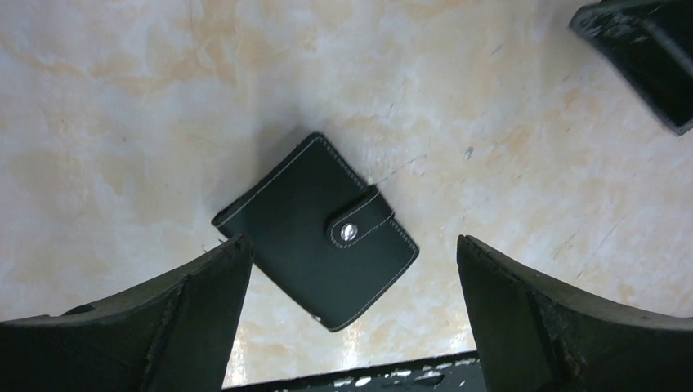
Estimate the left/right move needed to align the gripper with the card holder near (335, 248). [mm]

left 10

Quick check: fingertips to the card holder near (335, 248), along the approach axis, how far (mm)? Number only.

25

